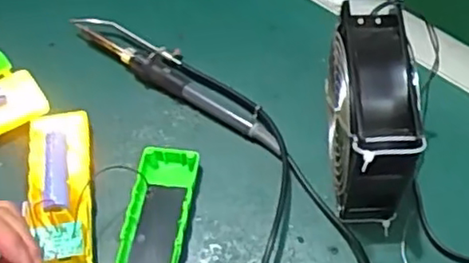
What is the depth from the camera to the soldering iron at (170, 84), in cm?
52.9
